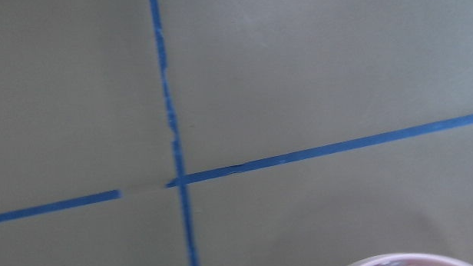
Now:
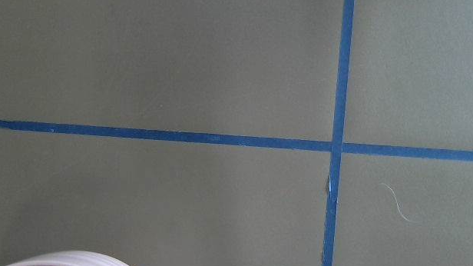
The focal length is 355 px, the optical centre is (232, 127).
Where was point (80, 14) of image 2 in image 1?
[280, 54]
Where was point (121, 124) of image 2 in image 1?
[345, 138]
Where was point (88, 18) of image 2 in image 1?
[288, 56]
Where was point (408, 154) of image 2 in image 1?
out of view
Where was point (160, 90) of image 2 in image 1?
[371, 97]
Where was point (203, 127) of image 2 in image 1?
[420, 119]
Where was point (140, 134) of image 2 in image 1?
[365, 142]
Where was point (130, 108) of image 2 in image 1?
[348, 121]
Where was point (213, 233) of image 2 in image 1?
[464, 215]
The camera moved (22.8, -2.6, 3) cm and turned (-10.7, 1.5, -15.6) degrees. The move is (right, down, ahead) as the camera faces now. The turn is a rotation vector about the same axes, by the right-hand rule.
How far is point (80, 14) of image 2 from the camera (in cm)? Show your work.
Same point in image 1: (280, 54)
Lens distortion: small
With the camera's turn undone = (280, 54) rotated by (10.7, -1.5, 15.6) degrees = (301, -2)
Parallax in x = 301 - 80 = 221 px
Pixels from centre = 301 - 232 = 69 px
Depth = (focal length * move right - pixels from centre * move ahead) / parallax = (355 * 22.8 - 69 * 3) / 221 = (8094 - 207) / 221 = 7887 / 221 = 35.7 cm
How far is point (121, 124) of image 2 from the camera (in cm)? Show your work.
Same point in image 1: (345, 138)
Lens distortion: small
With the camera's turn undone = (345, 138) rotated by (10.7, -1.5, 15.6) degrees = (337, 101)
Parallax in x = 337 - 121 = 216 px
Pixels from centre = 337 - 232 = 105 px
Depth = (focal length * move right - pixels from centre * move ahead) / parallax = (355 * 22.8 - 105 * 3) / 216 = (8094 - 315) / 216 = 7779 / 216 = 36.0 cm
